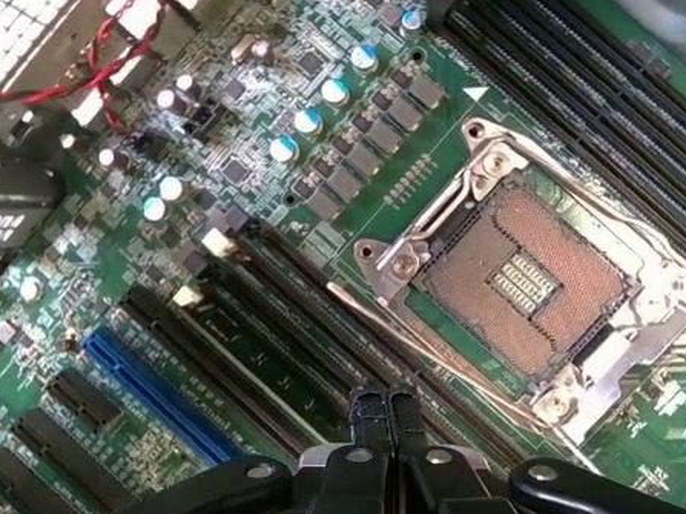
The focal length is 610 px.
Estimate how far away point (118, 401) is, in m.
0.221
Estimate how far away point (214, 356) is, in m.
0.211
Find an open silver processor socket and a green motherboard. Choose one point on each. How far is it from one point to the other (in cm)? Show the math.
Open silver processor socket: pixel (524, 276), depth ~ 20.6 cm
Green motherboard: pixel (309, 140), depth ~ 21.1 cm
Gap across the image ~ 8.8 cm
Depth gap = 21.1 - 20.6 = 0.5 cm
Distance = sqrt(gap across the image**2 + depth gap**2) = sqrt(8.8**2 + 0.5**2) = 8.8 cm
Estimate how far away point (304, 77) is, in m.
0.211
